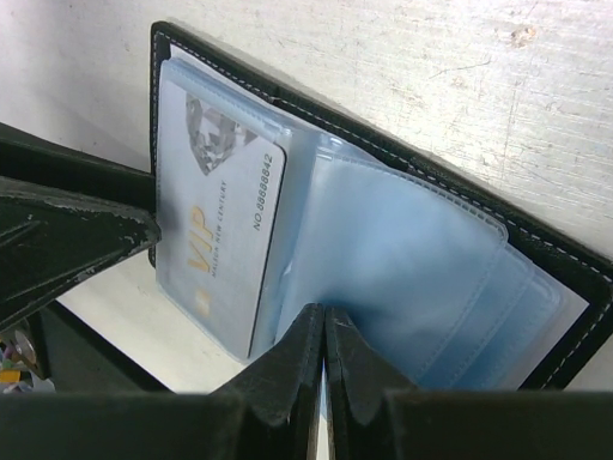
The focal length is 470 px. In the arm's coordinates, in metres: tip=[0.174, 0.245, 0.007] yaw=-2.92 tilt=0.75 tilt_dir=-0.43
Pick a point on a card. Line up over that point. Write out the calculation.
Card: pixel (223, 223)
Where the gripper would land: (338, 305)
Error right in the picture ~ -0.037 m
Error up in the picture ~ 0.024 m
Picture right, in the arm's axes = (cos(yaw), sin(yaw)) = (cos(-2.92), sin(-2.92)) = (-0.976, -0.220)
Picture up, in the arm's axes = (-sin(yaw), cos(yaw)) = (0.220, -0.976)
Move = error right * picture right + error up * picture up = -0.037 * (-0.976, -0.220) + 0.024 * (0.220, -0.976) = (0.041, -0.015) m
New position = tip + move = (0.174, 0.245) + (0.041, -0.015) = (0.215, 0.230) m
Length of the move = sqrt(0.041**2 + (-0.015)**2) = 0.044 m
Lined up already (within 0.02 m)? 0.044 >= 0.02, so no
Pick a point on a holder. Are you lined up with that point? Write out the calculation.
Holder: pixel (575, 276)
Where the gripper would land: (338, 305)
Error right in the picture ~ 0.066 m
Error up in the picture ~ 0.033 m
Picture right, in the arm's axes = (cos(yaw), sin(yaw)) = (cos(-2.92), sin(-2.92)) = (-0.976, -0.220)
Picture up, in the arm's axes = (-sin(yaw), cos(yaw)) = (0.220, -0.976)
Move = error right * picture right + error up * picture up = 0.066 * (-0.976, -0.220) + 0.033 * (0.220, -0.976) = (-0.057, -0.047) m
New position = tip + move = (0.174, 0.245) + (-0.057, -0.047) = (0.117, 0.198) m
Length of the move = sqrt((-0.057)**2 + (-0.047)**2) = 0.074 m
Lined up (within 0.02 m)? 0.074 >= 0.02, so no
